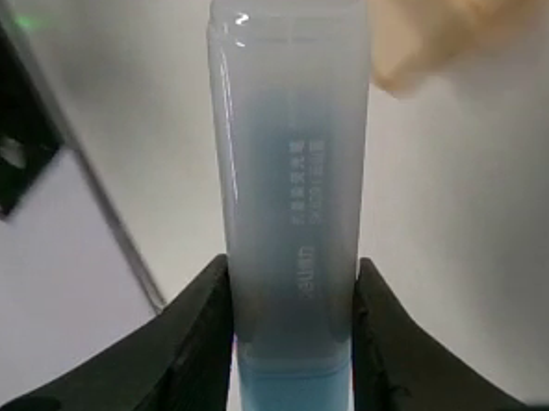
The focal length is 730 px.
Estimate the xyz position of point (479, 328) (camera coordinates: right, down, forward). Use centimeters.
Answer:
(8.4, 5.0, 29.2)

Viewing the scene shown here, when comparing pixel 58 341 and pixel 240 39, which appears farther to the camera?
pixel 58 341

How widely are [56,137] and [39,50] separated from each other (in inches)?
2.10

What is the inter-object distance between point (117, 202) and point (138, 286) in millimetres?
52

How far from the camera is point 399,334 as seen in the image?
10.2cm

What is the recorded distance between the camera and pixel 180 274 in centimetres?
41.9

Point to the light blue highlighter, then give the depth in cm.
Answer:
(286,106), 10.9 cm

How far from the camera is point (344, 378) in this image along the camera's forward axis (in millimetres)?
150

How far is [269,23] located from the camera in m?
0.103

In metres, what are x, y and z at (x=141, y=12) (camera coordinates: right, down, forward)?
(-0.067, -0.099, 0.374)

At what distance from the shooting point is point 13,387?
0.616m

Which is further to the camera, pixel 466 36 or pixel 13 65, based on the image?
pixel 13 65

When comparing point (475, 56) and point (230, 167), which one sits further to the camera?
point (475, 56)

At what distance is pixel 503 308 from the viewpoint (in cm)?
28.1

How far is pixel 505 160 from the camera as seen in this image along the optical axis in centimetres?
26.2

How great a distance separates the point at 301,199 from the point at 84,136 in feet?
1.138

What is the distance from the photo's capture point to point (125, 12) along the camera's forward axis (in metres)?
0.383
